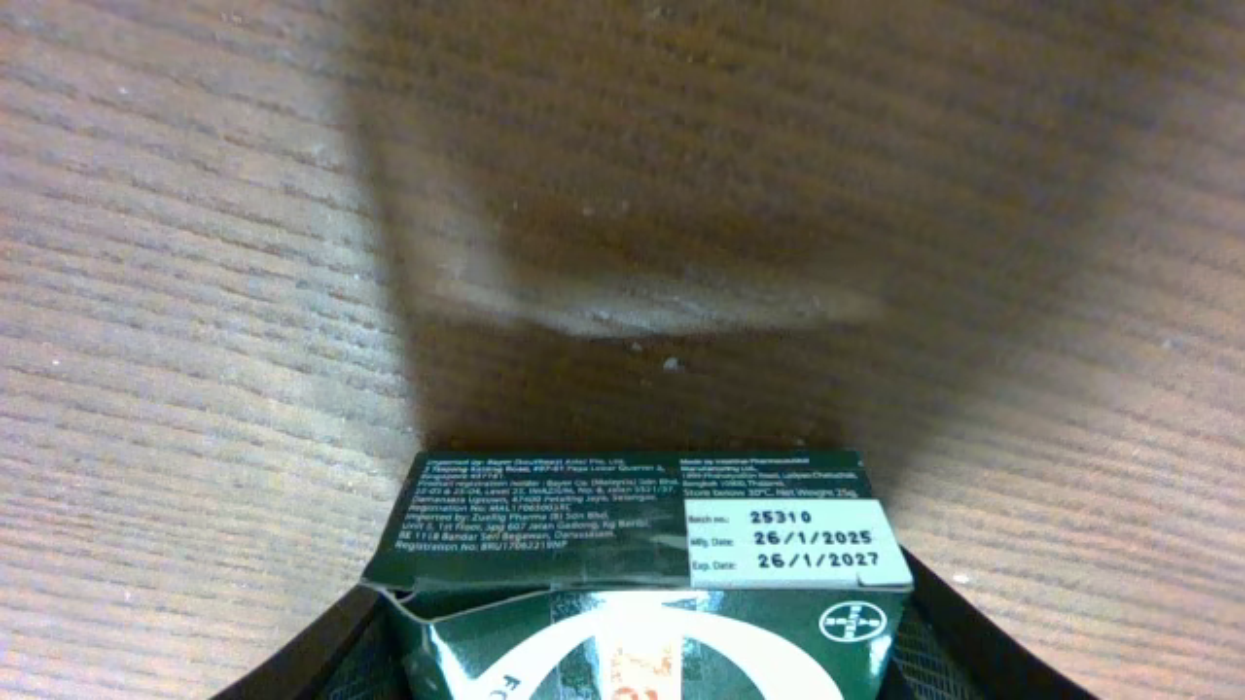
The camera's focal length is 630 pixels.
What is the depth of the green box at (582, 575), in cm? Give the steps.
Physical size ≈ 6.1 cm
Opposite edges: (364, 575), (911, 575)
Size in pixels = 911 − 364 = 547 px
Depth = focal length × physical size ÷ size in pixels = 630 × 6.1 ÷ 547 = 7.0 cm
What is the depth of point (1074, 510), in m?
0.10
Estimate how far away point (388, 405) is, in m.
0.09
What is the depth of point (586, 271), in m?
0.08
